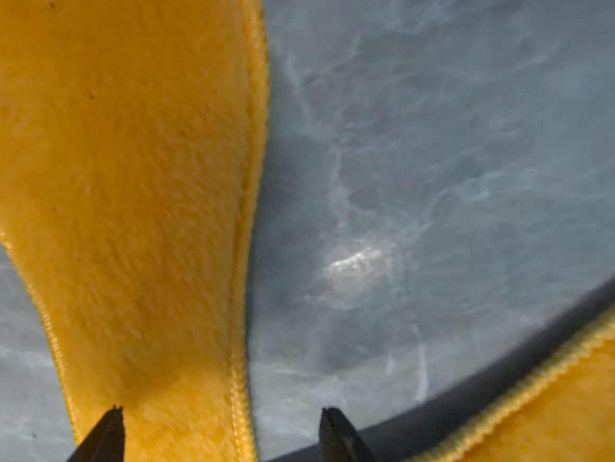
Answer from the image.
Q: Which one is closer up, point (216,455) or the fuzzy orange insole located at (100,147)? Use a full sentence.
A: When point (216,455) and the fuzzy orange insole located at (100,147) are compared by distance to the camera, the closer is the fuzzy orange insole located at (100,147).
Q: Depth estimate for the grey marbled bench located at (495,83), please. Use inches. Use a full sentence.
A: In this image, the depth of the grey marbled bench located at (495,83) is roughly 3.9 inches.
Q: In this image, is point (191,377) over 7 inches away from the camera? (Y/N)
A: N
